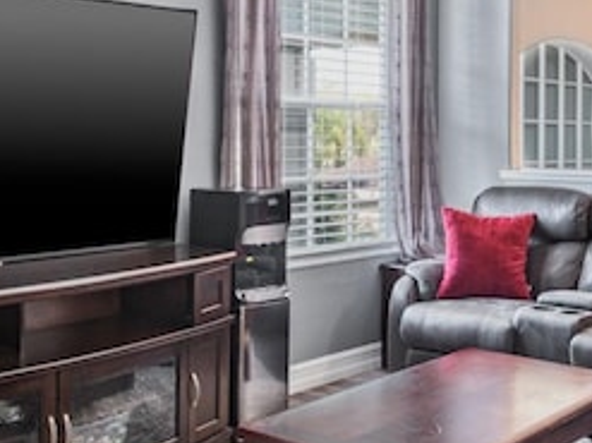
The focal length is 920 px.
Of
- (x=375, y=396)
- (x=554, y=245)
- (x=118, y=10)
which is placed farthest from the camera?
(x=554, y=245)

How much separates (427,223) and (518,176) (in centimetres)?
62

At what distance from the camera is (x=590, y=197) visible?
4735 mm

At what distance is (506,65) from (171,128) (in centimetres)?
235

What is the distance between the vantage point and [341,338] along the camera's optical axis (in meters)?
5.19

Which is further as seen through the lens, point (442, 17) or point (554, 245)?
point (442, 17)

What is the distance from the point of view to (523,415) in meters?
2.77

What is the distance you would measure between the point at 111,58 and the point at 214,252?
897mm

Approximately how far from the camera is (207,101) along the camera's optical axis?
442 centimetres

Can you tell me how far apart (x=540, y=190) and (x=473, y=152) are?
0.81 metres

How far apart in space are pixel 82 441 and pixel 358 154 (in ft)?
8.07

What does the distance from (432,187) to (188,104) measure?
1966 mm

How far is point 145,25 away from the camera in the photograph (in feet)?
12.5

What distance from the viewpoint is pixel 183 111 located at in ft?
13.2

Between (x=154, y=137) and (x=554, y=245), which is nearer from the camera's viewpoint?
(x=154, y=137)

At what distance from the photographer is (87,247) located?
382 centimetres

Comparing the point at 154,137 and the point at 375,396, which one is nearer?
the point at 375,396

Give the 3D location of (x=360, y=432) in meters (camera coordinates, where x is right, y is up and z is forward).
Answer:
(0.19, -0.59, 2.67)

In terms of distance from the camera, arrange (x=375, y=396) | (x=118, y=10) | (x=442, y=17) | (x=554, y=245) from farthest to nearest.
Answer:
(x=442, y=17) > (x=554, y=245) > (x=118, y=10) > (x=375, y=396)

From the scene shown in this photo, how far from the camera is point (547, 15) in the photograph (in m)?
6.29

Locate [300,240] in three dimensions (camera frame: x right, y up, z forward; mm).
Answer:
(36, -97, 5002)

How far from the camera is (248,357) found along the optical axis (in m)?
4.05

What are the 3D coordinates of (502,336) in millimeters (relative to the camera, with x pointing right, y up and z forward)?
(934, -516, 4127)
